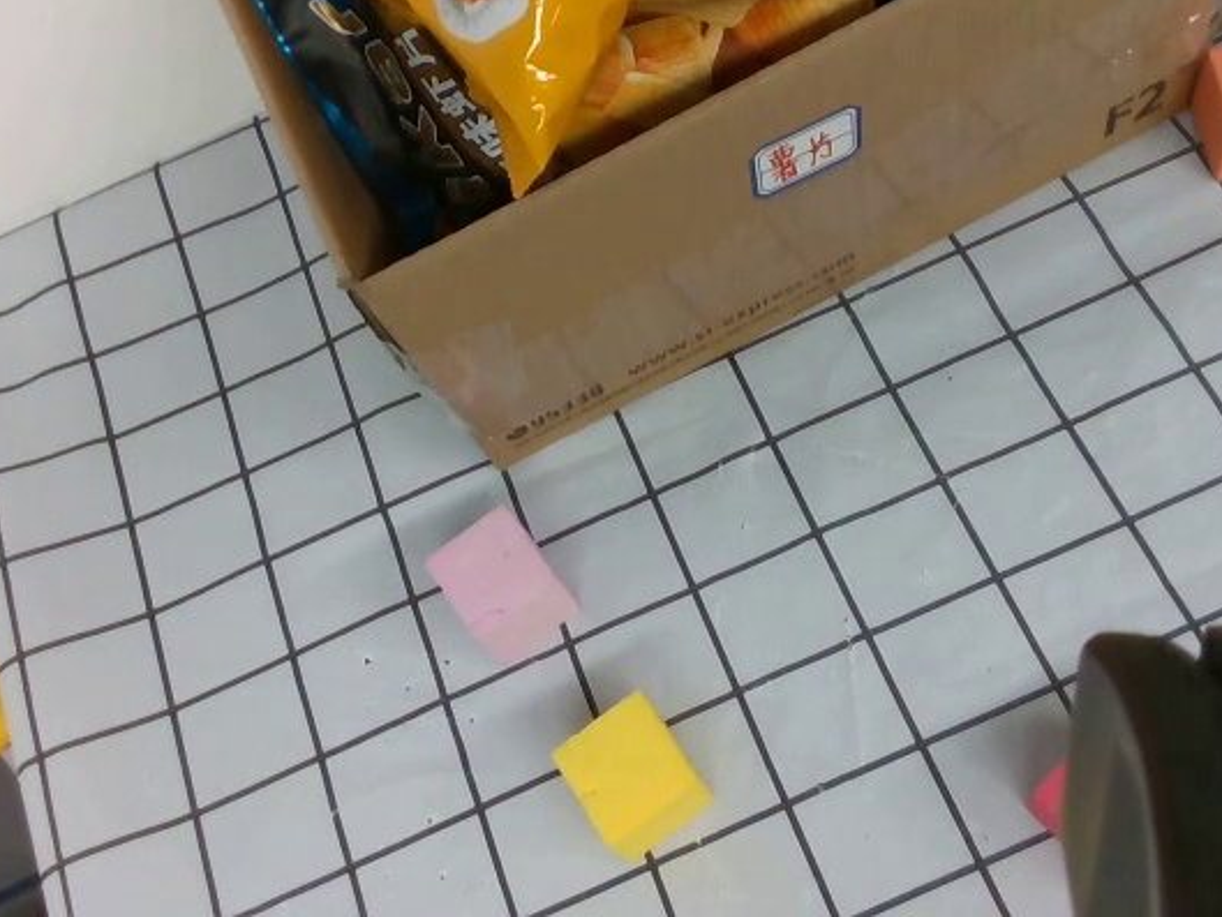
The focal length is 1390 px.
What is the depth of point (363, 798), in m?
0.488
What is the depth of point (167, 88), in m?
0.599
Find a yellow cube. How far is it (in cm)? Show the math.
Location: (636, 788)
Endpoints: (592, 724), (671, 833)
Apparent span = sqrt((671 - 592)^2 + (833 - 724)^2) = 135 px
True span ≈ 4.3 cm
Depth = focal length * true span / apparent span = 1390 * 4.3 / 135 = 44.3 cm
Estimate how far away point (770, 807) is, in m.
0.460
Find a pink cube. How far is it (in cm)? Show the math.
Location: (497, 583)
Endpoints: (465, 533), (542, 645)
Apparent span = sqrt((542 - 465)^2 + (645 - 533)^2) = 136 px
True span ≈ 5.0 cm
Depth = focal length * true span / apparent span = 1390 * 5.0 / 136 = 51.1 cm
